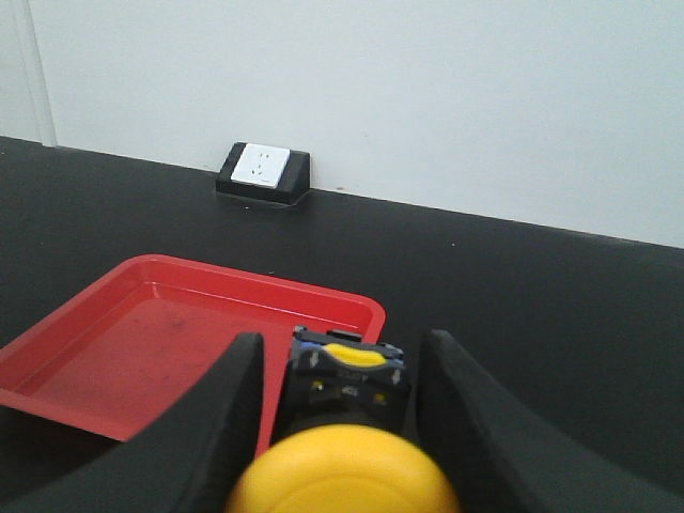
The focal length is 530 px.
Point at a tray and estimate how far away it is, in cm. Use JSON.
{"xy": [120, 352], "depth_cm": 54.9}
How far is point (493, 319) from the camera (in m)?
0.640
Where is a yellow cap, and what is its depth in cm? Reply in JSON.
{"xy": [328, 469], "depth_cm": 8.2}
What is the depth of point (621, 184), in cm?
82.1
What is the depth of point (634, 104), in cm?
76.9
